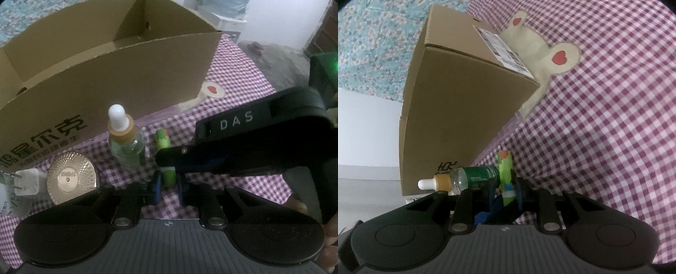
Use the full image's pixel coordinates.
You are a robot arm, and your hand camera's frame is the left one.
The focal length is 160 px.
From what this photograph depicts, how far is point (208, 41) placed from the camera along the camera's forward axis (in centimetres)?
12.5

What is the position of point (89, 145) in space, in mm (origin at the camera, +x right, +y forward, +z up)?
(-96, 175, -7)

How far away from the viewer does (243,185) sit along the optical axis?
0.171 metres

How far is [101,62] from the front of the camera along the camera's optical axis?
97mm

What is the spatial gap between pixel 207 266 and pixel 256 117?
0.065 metres

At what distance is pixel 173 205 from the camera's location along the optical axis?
15.7 cm

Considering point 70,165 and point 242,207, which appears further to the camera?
point 70,165

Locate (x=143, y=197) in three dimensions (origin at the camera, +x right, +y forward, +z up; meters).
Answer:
(-0.016, 0.092, -0.036)

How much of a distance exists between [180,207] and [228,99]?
0.171 metres

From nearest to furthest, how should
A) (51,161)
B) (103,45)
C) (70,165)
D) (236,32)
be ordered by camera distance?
(70,165)
(51,161)
(103,45)
(236,32)

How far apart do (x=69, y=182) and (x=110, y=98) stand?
87 millimetres

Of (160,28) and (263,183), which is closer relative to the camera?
(263,183)

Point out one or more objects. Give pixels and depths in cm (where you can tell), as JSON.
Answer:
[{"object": "slim green tube", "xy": [169, 178], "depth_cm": 14.9}, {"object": "purple checked cloth", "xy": [236, 84], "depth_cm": 24.4}, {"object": "open cardboard box", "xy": [110, 84], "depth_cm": 12.1}, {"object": "clear dropper bottle", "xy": [126, 145]}]

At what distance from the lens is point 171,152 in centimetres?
13.9

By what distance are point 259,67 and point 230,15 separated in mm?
546

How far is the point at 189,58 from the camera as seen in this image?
0.447 ft

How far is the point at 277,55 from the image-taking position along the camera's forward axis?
1.237 meters

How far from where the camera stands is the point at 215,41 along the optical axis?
12.8cm
